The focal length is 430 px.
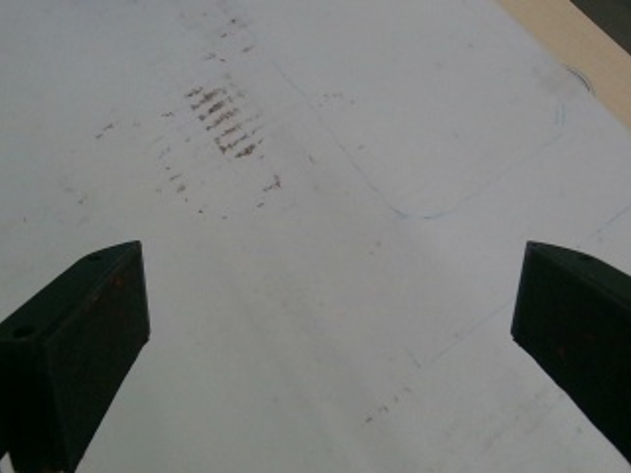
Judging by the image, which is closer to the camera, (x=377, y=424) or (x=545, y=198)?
(x=377, y=424)

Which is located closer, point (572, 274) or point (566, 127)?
point (572, 274)

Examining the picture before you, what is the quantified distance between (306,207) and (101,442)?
0.638 ft

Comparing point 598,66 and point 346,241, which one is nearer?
point 346,241

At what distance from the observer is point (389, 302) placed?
28.7 cm

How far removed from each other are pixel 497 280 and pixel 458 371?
69 mm

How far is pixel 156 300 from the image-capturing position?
0.890 feet

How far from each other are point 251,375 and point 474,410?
0.139 metres

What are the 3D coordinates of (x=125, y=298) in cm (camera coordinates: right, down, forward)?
(-3.9, 1.3, 8.5)

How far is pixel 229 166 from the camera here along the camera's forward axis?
30.9 cm

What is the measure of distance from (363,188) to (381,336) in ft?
0.347

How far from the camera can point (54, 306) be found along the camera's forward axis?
67mm

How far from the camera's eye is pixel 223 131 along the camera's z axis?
319mm

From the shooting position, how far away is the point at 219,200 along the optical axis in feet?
0.982

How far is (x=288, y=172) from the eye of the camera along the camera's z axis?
12.31 inches

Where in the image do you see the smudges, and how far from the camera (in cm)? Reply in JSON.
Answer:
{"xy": [217, 119], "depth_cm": 32.2}

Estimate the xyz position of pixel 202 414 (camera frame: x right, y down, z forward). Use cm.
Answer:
(-6.8, 10.7, 25.1)

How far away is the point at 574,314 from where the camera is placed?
8.3 centimetres
